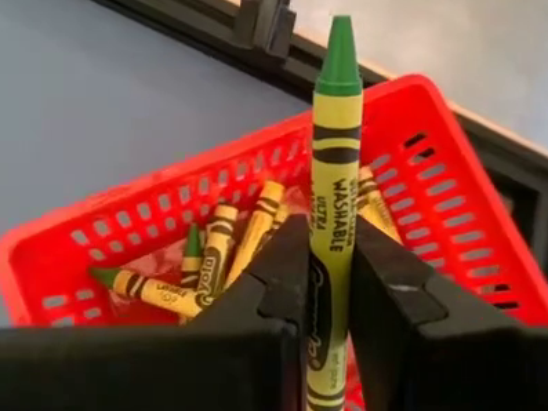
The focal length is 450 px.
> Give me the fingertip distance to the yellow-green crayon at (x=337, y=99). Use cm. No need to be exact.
4 cm.
